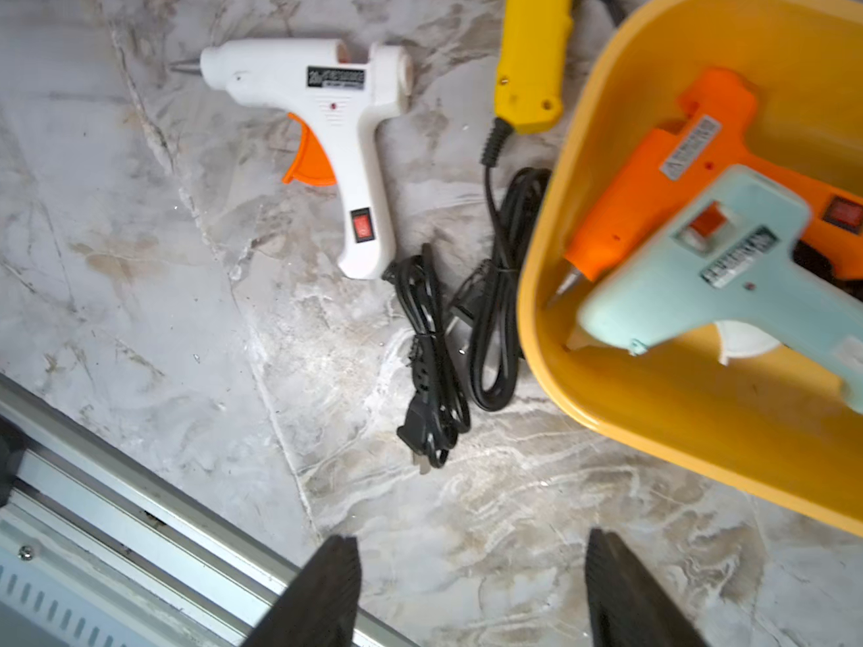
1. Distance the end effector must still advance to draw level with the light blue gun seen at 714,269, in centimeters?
Approximately 10.2 cm
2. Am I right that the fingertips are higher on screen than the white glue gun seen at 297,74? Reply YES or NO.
NO
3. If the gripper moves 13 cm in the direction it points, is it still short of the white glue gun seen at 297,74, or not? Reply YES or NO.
YES
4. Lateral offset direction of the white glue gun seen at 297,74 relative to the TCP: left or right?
Left
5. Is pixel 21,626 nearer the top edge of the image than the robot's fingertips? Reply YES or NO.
NO
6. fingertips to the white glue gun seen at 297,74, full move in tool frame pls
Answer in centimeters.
Left: 8.8 cm / up: 8.5 cm / forward: 17.6 cm
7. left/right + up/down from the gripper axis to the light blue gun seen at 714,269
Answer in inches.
Right: 3.7 in / up: 0.8 in
